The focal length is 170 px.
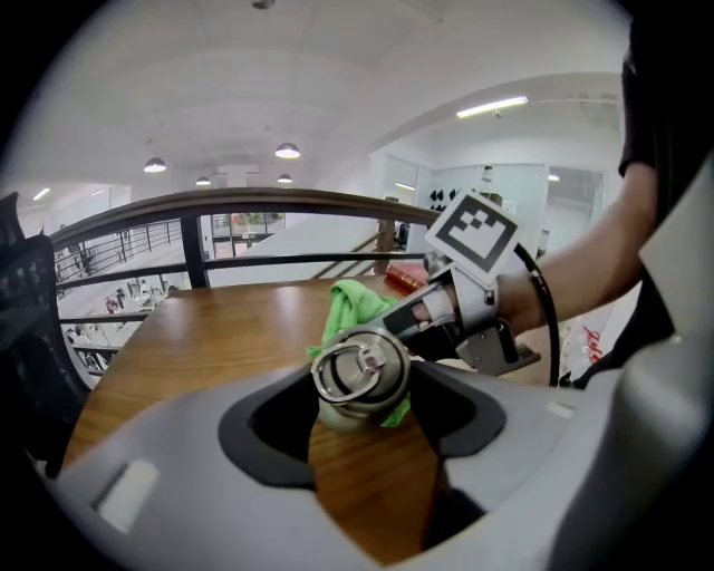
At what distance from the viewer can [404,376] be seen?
0.100 m

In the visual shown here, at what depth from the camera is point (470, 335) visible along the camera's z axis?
11.6 centimetres

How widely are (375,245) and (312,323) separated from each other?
2.244 metres

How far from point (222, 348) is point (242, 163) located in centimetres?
610.1

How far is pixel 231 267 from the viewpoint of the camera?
0.476m

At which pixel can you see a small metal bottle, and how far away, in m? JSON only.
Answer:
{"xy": [359, 374], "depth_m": 0.096}

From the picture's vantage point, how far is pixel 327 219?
201.8cm

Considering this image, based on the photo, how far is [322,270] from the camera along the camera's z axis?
6.685 feet

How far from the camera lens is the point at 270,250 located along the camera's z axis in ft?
5.704

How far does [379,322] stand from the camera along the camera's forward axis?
0.489 ft

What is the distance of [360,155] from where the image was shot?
2.872 metres

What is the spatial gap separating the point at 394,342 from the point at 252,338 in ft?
0.855

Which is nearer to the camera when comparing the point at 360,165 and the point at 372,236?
the point at 372,236

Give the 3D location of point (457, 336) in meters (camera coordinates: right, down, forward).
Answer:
(0.100, 0.054, 0.154)

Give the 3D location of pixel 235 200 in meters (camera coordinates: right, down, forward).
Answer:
(-0.367, -0.246, 0.396)

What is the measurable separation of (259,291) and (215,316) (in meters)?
0.135

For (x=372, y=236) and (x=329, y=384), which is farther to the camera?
(x=372, y=236)

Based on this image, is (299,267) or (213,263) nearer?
(213,263)
